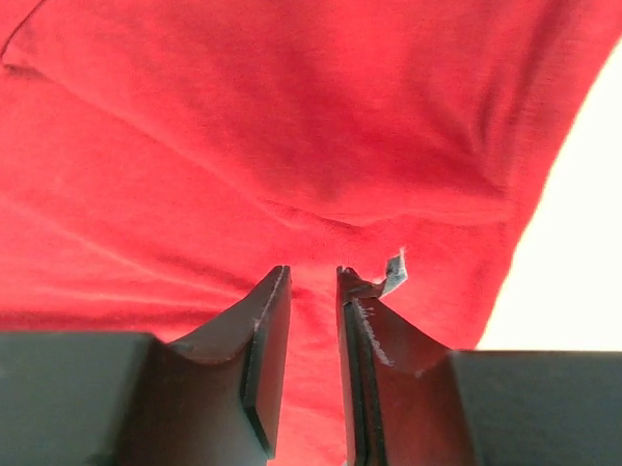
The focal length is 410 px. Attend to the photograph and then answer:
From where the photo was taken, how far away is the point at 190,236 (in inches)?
8.85

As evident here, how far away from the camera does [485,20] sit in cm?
14.4

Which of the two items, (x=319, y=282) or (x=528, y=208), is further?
(x=319, y=282)

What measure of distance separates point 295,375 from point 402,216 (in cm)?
15.2

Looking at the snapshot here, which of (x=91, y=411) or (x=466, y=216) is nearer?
(x=91, y=411)

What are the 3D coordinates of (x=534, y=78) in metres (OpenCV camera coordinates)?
(0.087, -0.061, 0.155)

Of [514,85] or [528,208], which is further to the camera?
[528,208]

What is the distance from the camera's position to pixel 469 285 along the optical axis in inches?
7.72

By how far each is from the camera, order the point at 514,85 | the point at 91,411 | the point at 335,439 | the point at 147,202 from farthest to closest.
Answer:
the point at 335,439, the point at 147,202, the point at 514,85, the point at 91,411

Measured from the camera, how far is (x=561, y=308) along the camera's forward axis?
0.225 metres

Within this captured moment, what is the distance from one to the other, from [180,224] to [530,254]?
18.5cm

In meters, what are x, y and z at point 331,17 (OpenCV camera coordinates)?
(0.008, -0.082, 0.151)

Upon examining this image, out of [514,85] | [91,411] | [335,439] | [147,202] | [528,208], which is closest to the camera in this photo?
[91,411]

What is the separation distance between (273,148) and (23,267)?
19.0 centimetres

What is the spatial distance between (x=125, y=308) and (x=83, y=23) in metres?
0.169

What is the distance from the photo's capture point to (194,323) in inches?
10.27

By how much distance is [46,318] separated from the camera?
27.4 cm

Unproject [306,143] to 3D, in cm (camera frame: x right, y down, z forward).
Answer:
(-0.2, -3.8, 17.1)

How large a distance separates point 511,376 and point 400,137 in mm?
149

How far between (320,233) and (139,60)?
110 millimetres

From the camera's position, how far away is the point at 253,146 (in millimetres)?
170

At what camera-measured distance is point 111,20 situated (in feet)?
0.521

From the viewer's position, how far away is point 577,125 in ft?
0.550
